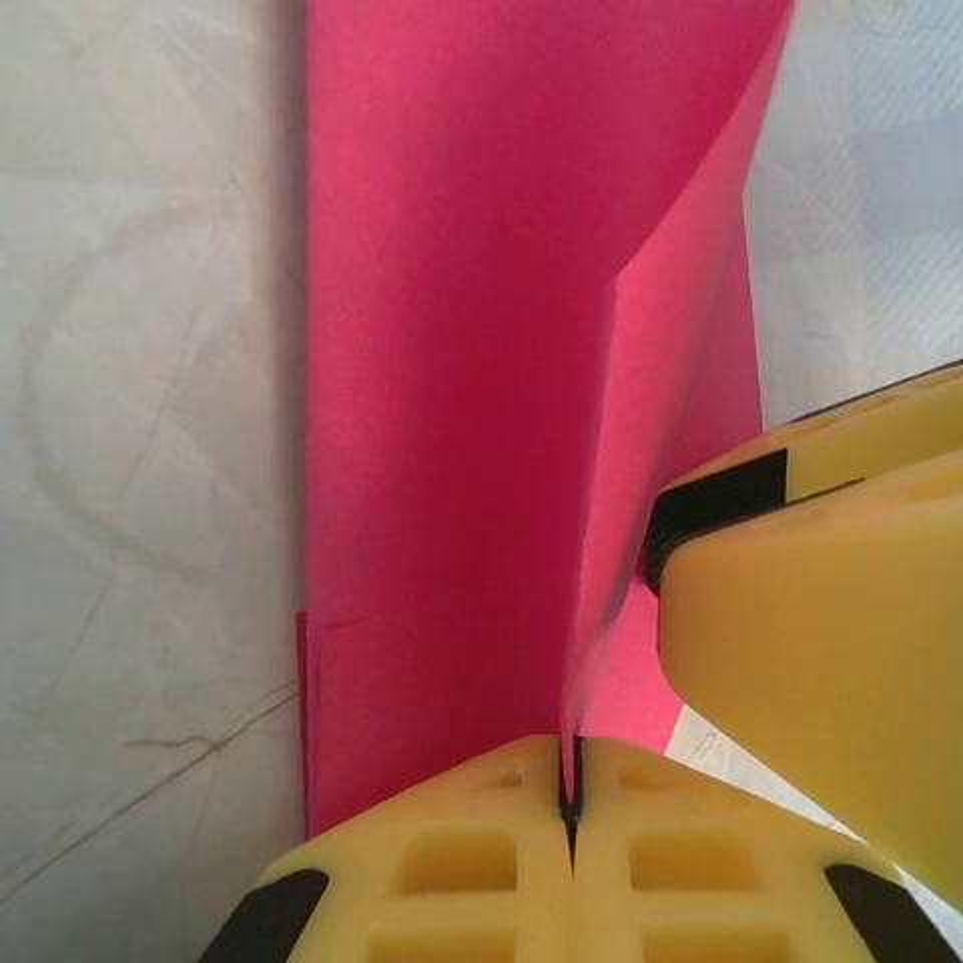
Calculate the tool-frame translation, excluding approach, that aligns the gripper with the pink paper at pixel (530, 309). 0.5 centimetres left; 4.9 centimetres up
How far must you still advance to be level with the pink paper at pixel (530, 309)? about 2.7 centimetres
